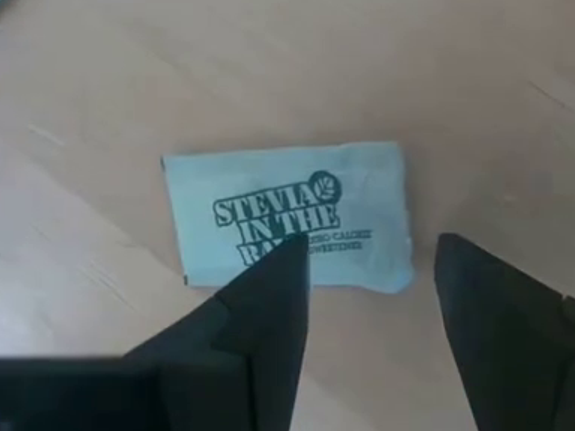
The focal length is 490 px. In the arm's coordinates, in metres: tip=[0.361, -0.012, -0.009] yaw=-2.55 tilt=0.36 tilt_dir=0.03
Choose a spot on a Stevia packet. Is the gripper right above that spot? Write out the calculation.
Stevia packet: at (289, 216)
Spot straight below the gripper: (384, 260)
Offset right in the image ≈ -0.023 m
Offset up in the image ≈ 0.009 m
Image right, in the arm's axes = (cos(yaw), sin(yaw)) = (cos(-2.55), sin(-2.55)) = (-0.830, -0.558)
Image up, in the arm's axes = (-sin(yaw), cos(yaw)) = (0.558, -0.830)
Move = offset right · image right + offset up · image up = -0.023 · (-0.830, -0.558) + 0.009 · (0.558, -0.830) = (0.024, 0.005) m
Target = tip + move = (0.361, -0.012) + (0.024, 0.005) = (0.385, -0.007) m
Length of the move = √(0.024² + 0.005²) = 0.025 m
Lined up (within 0.02 m)? 0.025 ≥ 0.02, so no
